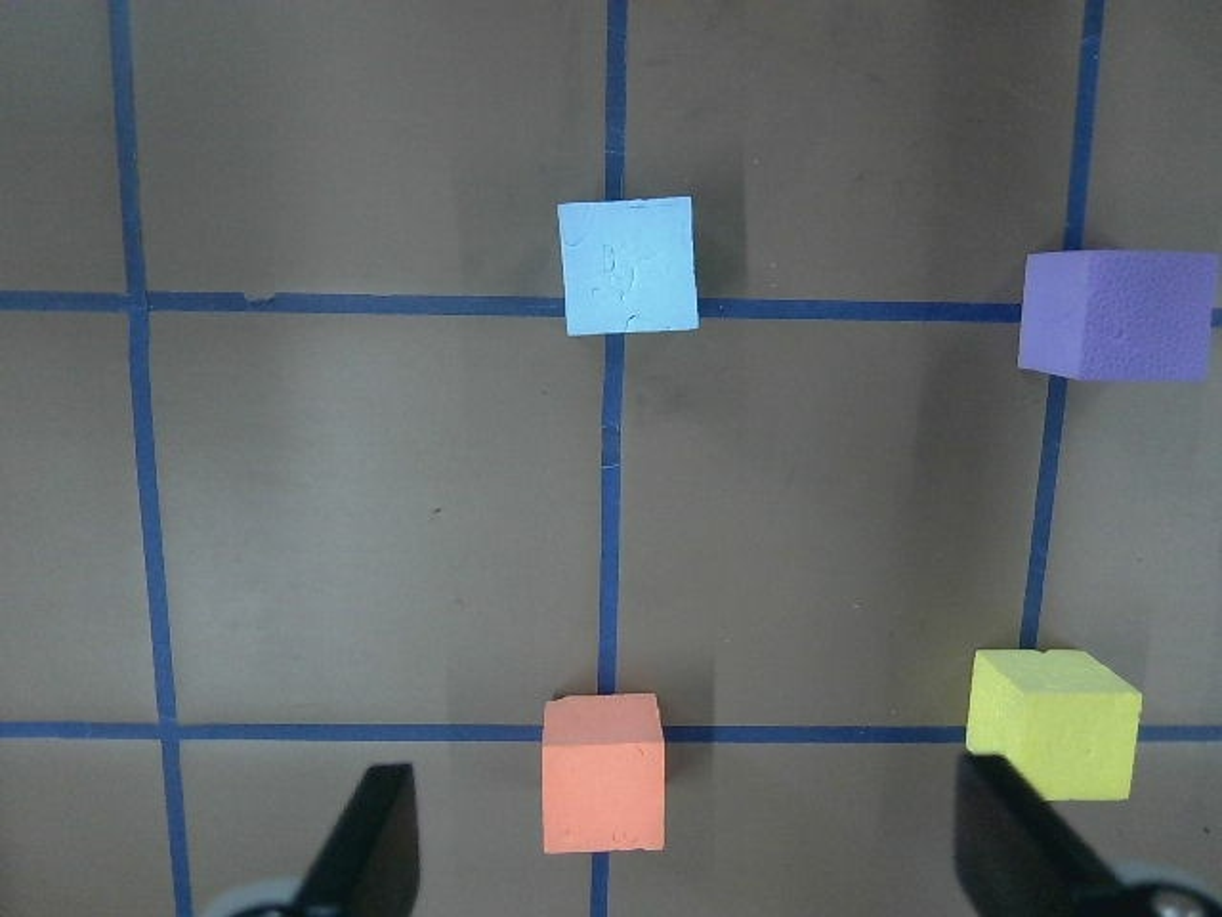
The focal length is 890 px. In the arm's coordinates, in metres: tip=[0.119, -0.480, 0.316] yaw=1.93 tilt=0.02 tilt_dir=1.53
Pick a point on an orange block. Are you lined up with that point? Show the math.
Orange block: at (606, 770)
Where the gripper would land: (625, 494)
Gap right in the picture ≈ -0.014 m
Gap up in the picture ≈ -0.131 m
Picture right, in the arm's axes = (cos(yaw), sin(yaw)) = (cos(1.93), sin(1.93)) = (-0.352, 0.936)
Picture up, in the arm's axes = (-sin(yaw), cos(yaw)) = (-0.936, -0.352)
Move = gap right · picture right + gap up · picture up = -0.014 · (-0.352, 0.936) + (-0.131) · (-0.936, -0.352) = (0.128, 0.033) m
New position = tip + move = (0.119, -0.480) + (0.128, 0.033) = (0.247, -0.447) m
Distance to move = √(0.128² + 0.033²) = 0.132 m
Lined up (within 0.02 m)? 0.132 ≥ 0.02, so no
